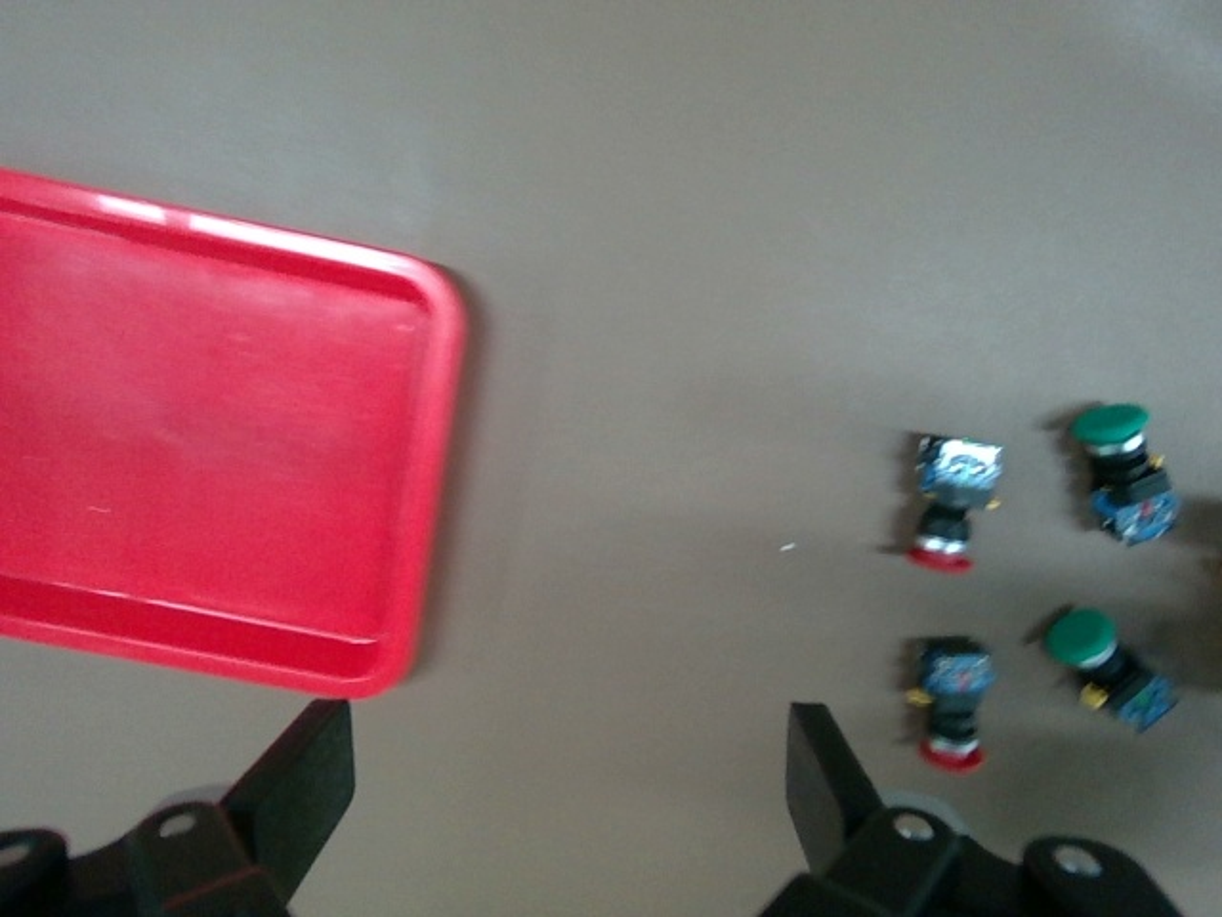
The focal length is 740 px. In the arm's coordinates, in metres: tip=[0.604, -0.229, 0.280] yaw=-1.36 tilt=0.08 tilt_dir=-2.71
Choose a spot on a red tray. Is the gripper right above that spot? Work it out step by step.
Red tray: at (226, 390)
Going straight down, the gripper lands at: (591, 488)
Offset right in the image ≈ -0.214 m
Offset up in the image ≈ 0.065 m
Image right, in the arm's axes = (cos(yaw), sin(yaw)) = (cos(-1.36), sin(-1.36)) = (0.209, -0.978)
Image up, in the arm's axes = (-sin(yaw), cos(yaw)) = (0.978, 0.209)
Move = offset right × image right + offset up × image up = -0.214 × (0.209, -0.978) + 0.065 × (0.978, 0.209) = (0.019, 0.223) m
Goal = tip + move = (0.604, -0.229) + (0.019, 0.223) = (0.623, -0.006) m
Distance to move = √(0.019² + 0.223²) = 0.224 m
Lined up (within 0.02 m)? 0.224 ≥ 0.02, so no
